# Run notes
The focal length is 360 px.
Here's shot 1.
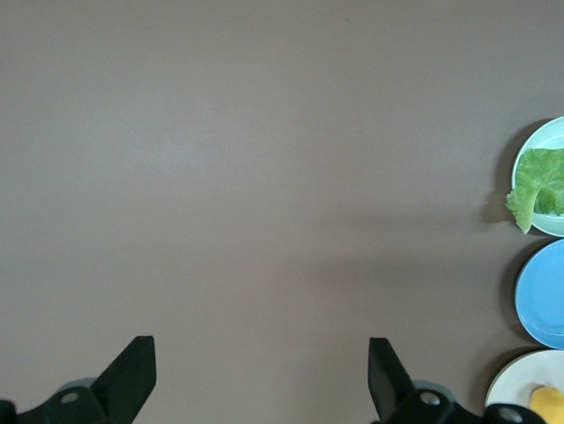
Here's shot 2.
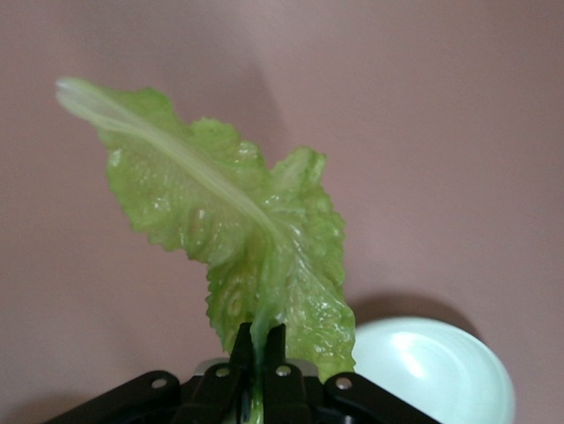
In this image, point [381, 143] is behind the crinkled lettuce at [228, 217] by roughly 15.7 centimeters.
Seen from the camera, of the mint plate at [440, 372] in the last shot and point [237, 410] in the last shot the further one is the mint plate at [440, 372] in the last shot.
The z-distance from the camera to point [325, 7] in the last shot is 28.7 centimeters.
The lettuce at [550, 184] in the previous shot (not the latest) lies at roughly 59.0 centimeters from the camera.
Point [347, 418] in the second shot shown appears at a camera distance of 10.2 centimeters.
